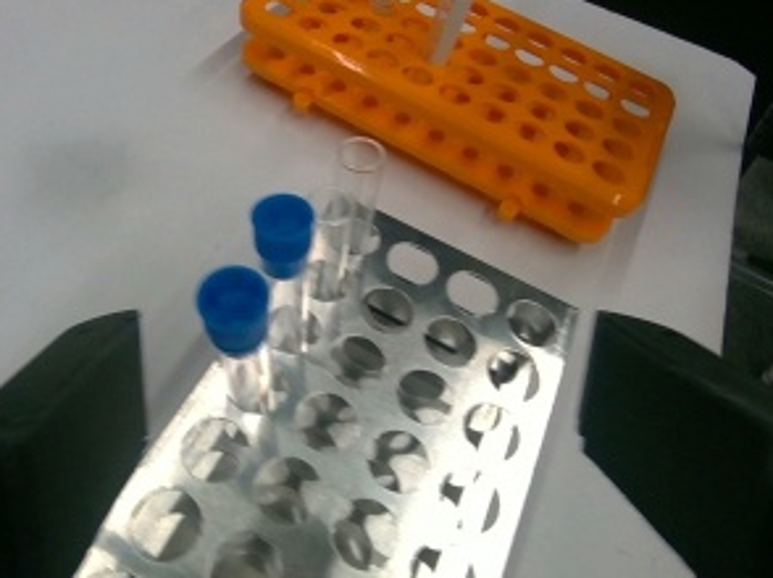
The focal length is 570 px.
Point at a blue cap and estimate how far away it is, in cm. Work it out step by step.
Pixel: (282, 219)
Edges: (283, 195), (283, 277)
Span in pixels = 277 − 195 = 82 px
Actual span ≈ 2.1 cm
Depth = focal length × actual span / span in pixels = 570 × 2.1 / 82 = 14.6 cm
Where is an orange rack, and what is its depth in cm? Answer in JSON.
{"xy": [535, 116], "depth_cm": 32.0}
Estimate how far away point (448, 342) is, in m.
0.191
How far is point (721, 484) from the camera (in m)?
0.069
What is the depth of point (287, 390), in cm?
17.3
